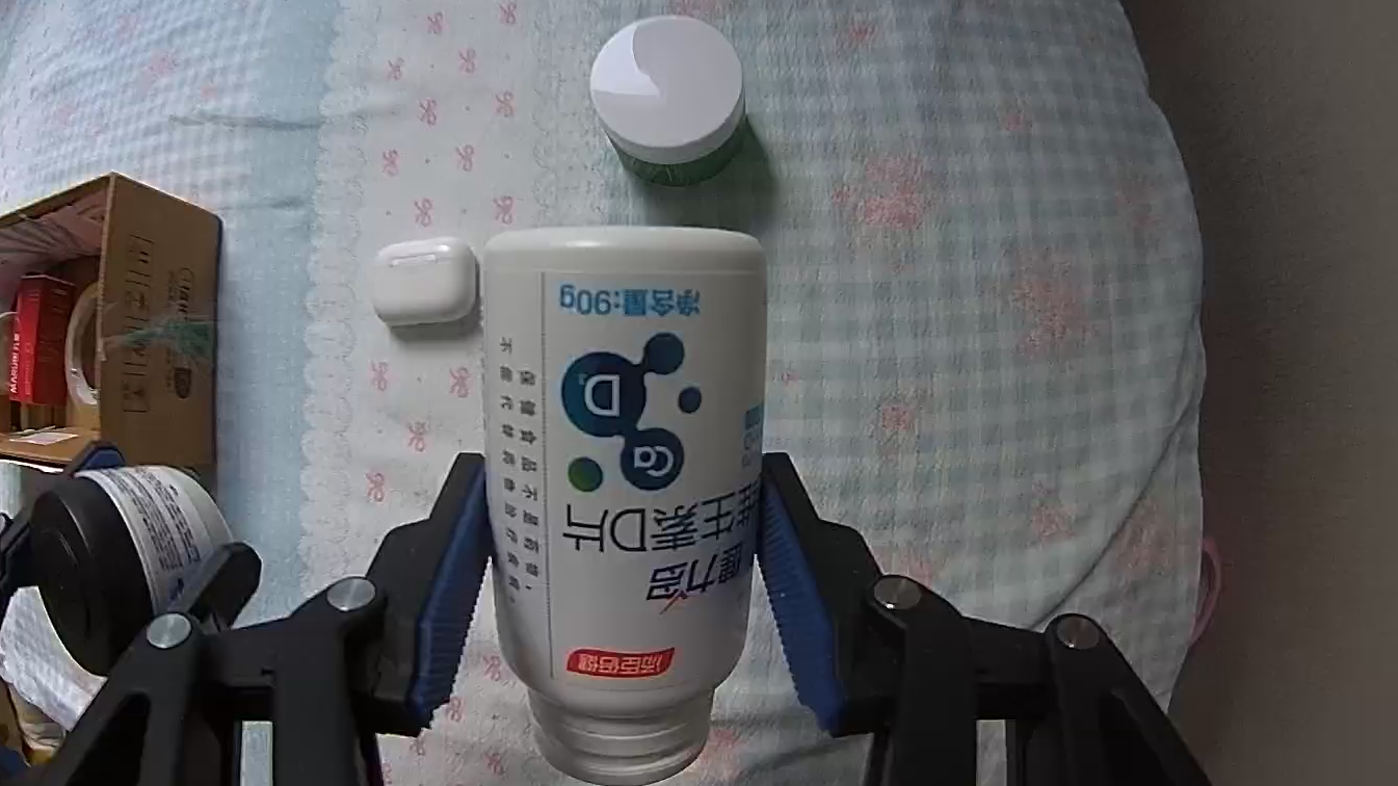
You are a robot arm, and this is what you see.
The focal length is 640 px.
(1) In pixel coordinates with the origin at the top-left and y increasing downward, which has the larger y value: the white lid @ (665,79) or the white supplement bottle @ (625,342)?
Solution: the white supplement bottle
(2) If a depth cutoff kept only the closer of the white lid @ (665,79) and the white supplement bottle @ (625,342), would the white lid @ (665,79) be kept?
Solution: no
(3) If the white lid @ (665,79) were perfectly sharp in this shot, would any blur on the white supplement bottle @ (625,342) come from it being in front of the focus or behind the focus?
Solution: in front of the focus
